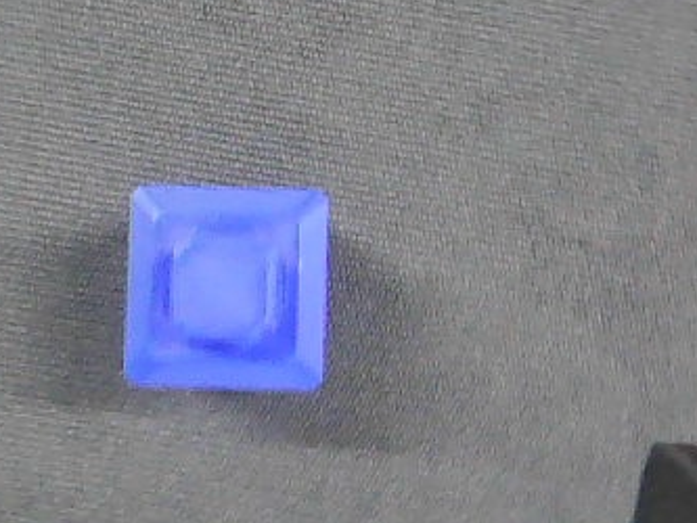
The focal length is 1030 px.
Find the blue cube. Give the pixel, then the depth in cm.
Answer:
(231, 285), 21.4 cm

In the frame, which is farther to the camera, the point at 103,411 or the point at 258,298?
the point at 103,411

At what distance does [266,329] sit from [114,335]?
0.290ft

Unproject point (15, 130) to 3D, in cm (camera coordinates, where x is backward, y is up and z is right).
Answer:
(-29.8, 3.8, -9.7)

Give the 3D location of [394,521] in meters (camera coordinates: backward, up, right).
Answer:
(-0.301, -0.075, 0.013)

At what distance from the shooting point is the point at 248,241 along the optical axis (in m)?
0.22

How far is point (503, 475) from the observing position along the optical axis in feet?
0.99

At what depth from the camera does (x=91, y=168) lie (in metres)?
0.30

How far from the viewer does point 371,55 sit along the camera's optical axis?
30.5 cm

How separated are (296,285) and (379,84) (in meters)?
0.10

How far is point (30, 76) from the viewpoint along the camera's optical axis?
29.9cm

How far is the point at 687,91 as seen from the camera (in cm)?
30.9

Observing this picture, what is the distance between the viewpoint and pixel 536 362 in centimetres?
30.4

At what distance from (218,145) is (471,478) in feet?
0.40

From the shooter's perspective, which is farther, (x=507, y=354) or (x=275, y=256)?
(x=507, y=354)

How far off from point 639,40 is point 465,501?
144 millimetres

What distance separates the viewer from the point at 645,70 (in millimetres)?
309
